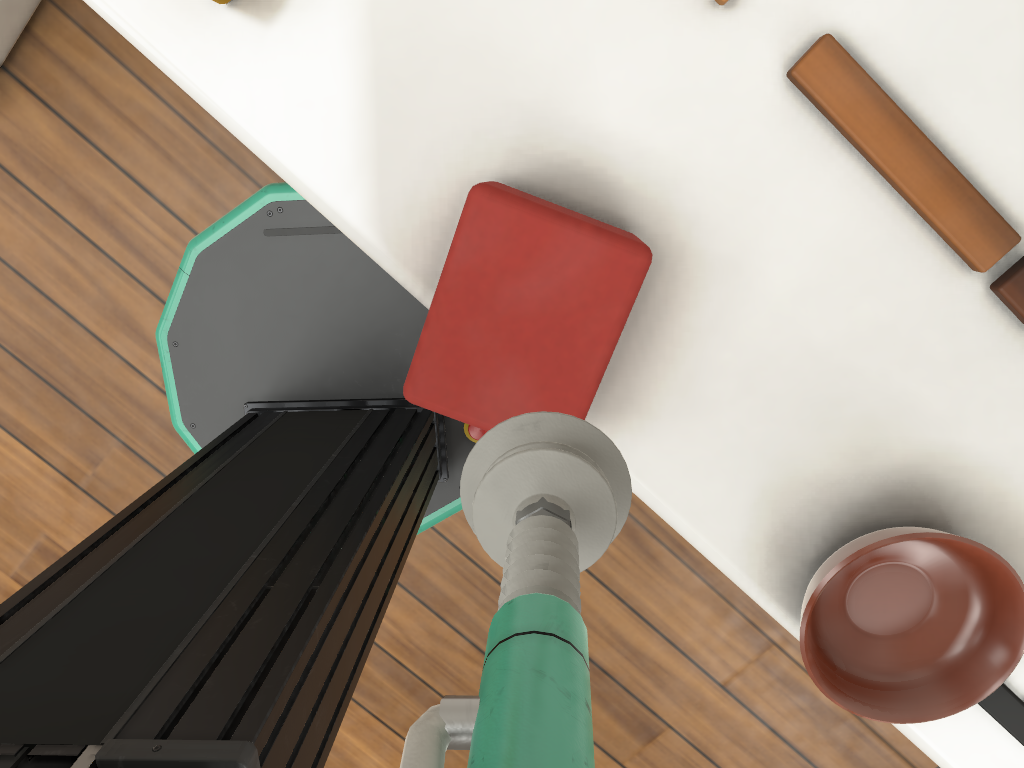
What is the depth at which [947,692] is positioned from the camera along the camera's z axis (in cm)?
37.3

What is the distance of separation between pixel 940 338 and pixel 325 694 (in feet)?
1.575

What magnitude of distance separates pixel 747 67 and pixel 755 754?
4.978 feet

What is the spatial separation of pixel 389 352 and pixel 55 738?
65.1cm

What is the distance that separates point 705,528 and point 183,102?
1161mm

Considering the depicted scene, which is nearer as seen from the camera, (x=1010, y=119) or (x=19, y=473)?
(x=1010, y=119)

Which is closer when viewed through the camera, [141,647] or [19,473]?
[141,647]

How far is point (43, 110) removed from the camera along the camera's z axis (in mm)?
1203

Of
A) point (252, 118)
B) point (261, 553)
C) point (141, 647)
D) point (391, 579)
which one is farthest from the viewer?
point (391, 579)

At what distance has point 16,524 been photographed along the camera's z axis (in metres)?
1.436

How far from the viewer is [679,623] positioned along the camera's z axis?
55.13 inches

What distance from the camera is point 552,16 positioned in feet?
1.051

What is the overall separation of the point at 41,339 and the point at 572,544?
4.804 feet

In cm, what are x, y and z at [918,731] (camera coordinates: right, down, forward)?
(23.4, 20.0, 41.4)

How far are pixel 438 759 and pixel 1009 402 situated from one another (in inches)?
14.33

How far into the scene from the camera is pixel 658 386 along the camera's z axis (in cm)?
36.5

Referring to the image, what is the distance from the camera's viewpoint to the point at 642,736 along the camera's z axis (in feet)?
4.860

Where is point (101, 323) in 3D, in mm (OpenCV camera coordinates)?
(-745, -110, 1304)

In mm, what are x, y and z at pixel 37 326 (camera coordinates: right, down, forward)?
(-867, -105, 1313)

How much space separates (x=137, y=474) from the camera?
1386 mm

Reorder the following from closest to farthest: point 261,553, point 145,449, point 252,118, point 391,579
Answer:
1. point 252,118
2. point 261,553
3. point 391,579
4. point 145,449

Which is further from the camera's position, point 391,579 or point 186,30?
point 391,579

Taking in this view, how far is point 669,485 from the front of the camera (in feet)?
1.248
